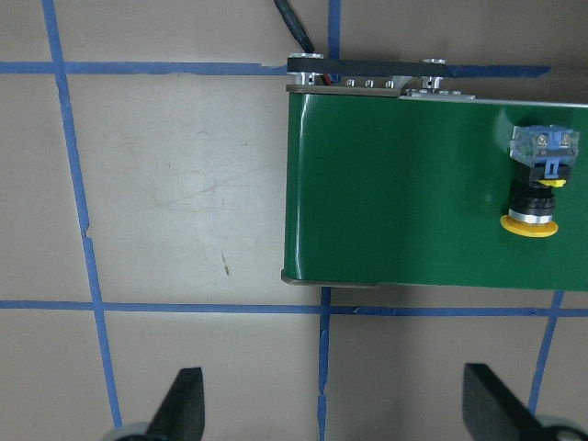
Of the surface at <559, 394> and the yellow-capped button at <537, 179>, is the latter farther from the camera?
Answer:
nope
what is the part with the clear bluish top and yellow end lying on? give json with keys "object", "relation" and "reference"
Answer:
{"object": "part with clear bluish top and yellow end", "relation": "on", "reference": "green conveyor belt"}
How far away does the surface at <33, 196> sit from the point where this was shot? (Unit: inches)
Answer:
16.2
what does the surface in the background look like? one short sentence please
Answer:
it's a pale tiled surface with blue lines between the tiles.
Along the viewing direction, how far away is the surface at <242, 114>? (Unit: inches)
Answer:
15.1
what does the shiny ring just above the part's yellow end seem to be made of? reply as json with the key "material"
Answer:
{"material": "metal"}
